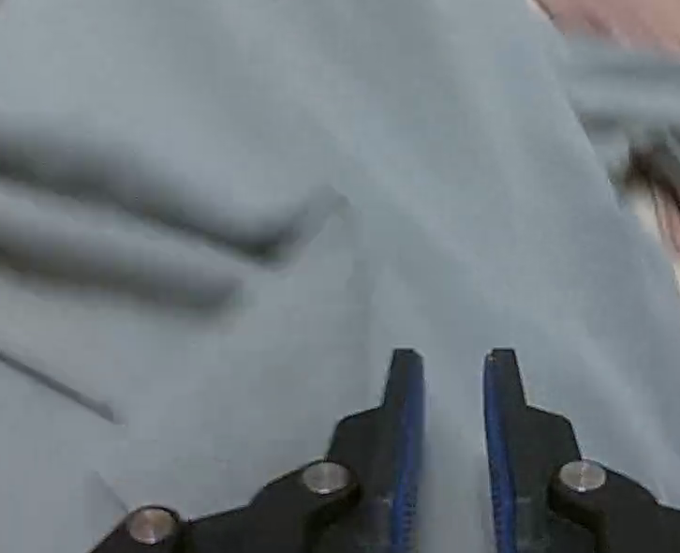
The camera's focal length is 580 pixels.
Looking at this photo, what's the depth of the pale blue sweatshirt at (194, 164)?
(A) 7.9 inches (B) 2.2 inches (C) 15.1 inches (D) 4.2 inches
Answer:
(A)
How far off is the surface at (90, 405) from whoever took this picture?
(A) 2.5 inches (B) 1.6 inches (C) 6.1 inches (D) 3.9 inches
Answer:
(C)
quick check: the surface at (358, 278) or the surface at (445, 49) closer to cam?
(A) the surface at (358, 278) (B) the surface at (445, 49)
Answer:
(A)
